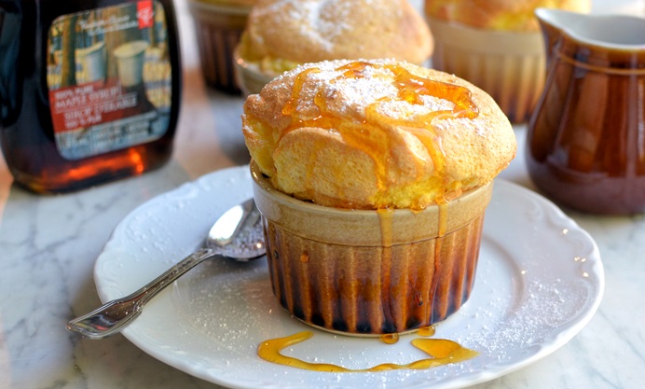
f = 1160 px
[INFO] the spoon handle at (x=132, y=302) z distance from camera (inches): 16.5
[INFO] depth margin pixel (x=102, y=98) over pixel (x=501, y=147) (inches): 4.5
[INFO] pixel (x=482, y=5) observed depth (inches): 23.0
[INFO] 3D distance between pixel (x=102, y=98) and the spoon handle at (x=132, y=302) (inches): 5.4
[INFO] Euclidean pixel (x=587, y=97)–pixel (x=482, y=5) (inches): 4.3
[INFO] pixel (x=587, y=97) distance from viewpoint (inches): 19.6
